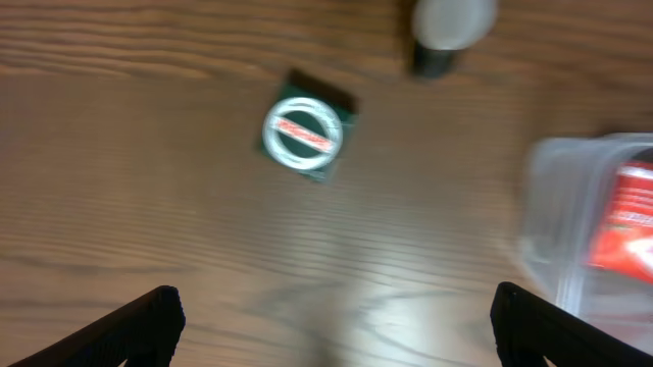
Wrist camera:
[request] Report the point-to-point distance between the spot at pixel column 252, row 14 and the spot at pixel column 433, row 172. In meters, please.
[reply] 0.199 meters
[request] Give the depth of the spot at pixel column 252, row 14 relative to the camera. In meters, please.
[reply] 0.270 meters
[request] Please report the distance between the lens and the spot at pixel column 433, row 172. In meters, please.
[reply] 0.280 meters
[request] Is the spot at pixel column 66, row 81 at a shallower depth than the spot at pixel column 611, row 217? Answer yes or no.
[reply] no
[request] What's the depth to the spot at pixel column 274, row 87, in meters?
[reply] 0.280 meters
